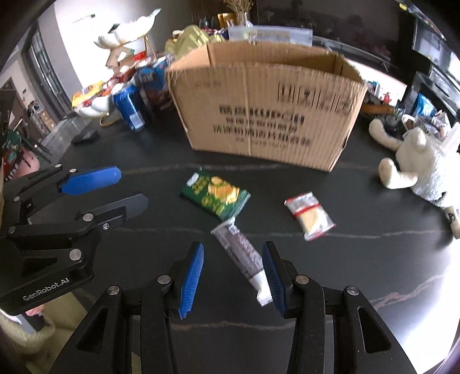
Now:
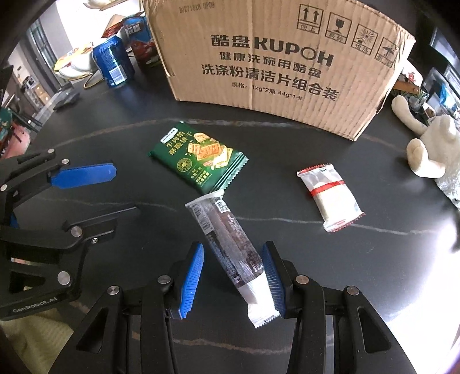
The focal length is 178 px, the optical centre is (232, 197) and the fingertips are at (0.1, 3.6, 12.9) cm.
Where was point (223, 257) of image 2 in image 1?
[237, 261]
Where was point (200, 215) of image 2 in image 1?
[221, 237]
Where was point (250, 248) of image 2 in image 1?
[255, 254]
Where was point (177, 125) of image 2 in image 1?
[198, 170]
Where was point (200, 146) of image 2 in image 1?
[217, 187]
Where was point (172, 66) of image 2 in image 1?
[190, 123]
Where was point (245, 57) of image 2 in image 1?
[243, 121]
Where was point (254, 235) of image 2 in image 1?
[256, 246]
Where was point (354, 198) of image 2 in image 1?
[328, 215]
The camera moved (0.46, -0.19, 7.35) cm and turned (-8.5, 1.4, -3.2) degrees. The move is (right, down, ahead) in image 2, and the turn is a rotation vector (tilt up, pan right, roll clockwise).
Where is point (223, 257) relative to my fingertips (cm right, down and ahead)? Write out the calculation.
Same point in image 1: (237, 261)
Lens distortion: small
With the camera's turn undone = (237, 261) rotated by (8.5, -1.4, 3.2) degrees = (230, 233)
Disparity in y = 233 − 257 = -24 px
Pixels from centre = 233 − 197 = 36 px
Depth = (focal length × move down − pixels from centre × move ahead) / disparity = (178 × (-0.19) − 36 × 7.35) / (-24) = (-33.82 − 264.6) / (-24) = -298.42 / (-24) = 12.4 cm
Right of the camera = (x − centre x) × depth / focal length = (223 − 232) × 12.4 / 178 = -0.6 cm
Down from the camera = (y − centre y) × depth / focal length = (257 − 197) × 12.4 / 178 = 4.2 cm
From the fingertips = (right, down, depth) − fingertips = (-0.6, 4.2, 12.4) − (0.1, 3.6, 12.9) = (-0.7, 0.6, -0.5) cm
Between the fingers? yes
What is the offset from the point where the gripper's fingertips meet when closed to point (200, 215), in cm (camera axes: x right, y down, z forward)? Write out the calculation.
Same point in image 1: (221, 237)
Lens distortion: small
With the camera's turn undone = (221, 237) rotated by (8.5, -1.4, 3.2) degrees = (215, 209)
Disparity in x = 215 − 200 = 15 px
Pixels from centre = 215 − 232 = -17 px
Depth = (focal length × move right − pixels from centre × move ahead) / disparity = (178 × 0.46 − (-17) × 7.35) / 15 = (81.88 − (-124.95)) / 15 = 206.83 / 15 = 13.8 cm
Right of the camera = (x − centre x) × depth / focal length = (200 − 232) × 13.8 / 178 = -2.5 cm
Down from the camera = (y − centre y) × depth / focal length = (215 − 197) × 13.8 / 178 = 1.4 cm
From the fingertips = (right, down, depth) − fingertips = (-2.5, 1.4, 13.8) − (0.1, 3.6, 12.9) = (-2.6, -2.2, 0.9) cm
Between the fingers? no
